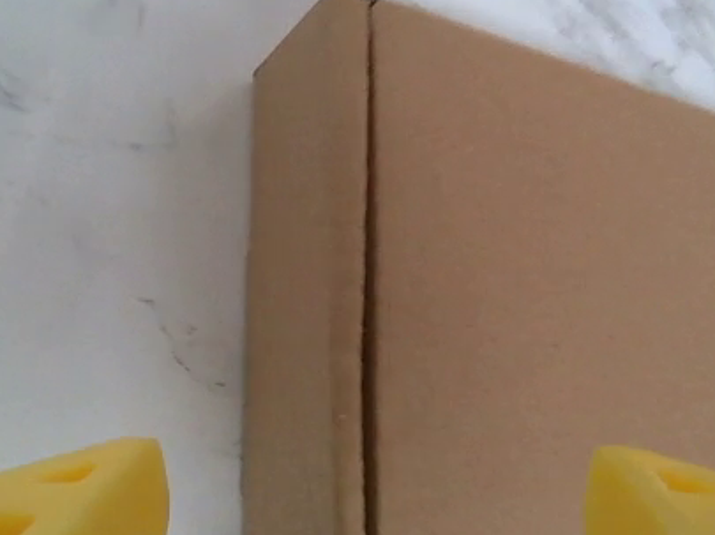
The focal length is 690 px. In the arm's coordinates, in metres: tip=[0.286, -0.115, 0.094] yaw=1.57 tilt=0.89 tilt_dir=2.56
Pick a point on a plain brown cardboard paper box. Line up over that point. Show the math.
Plain brown cardboard paper box: at (525, 262)
Going straight down, the gripper lands at: (183, 443)
Error right in the image ≈ 0.063 m
Error up in the image ≈ 0.044 m
Image right, in the arm's axes = (cos(yaw), sin(yaw)) = (cos(1.57), sin(1.57)) = (0.001, 1.000)
Image up, in the arm's axes = (-sin(yaw), cos(yaw)) = (-1.000, 0.001)
Move = error right · image right + error up · image up = 0.063 · (0.001, 1.000) + 0.044 · (-1.000, 0.001) = (-0.044, 0.063) m
New position = tip + move = (0.286, -0.115) + (-0.044, 0.063) = (0.242, -0.052) m
Distance to move = √((-0.044)² + 0.063²) = 0.077 m
Already lined up (within 0.02 m)? 0.077 ≥ 0.02, so no
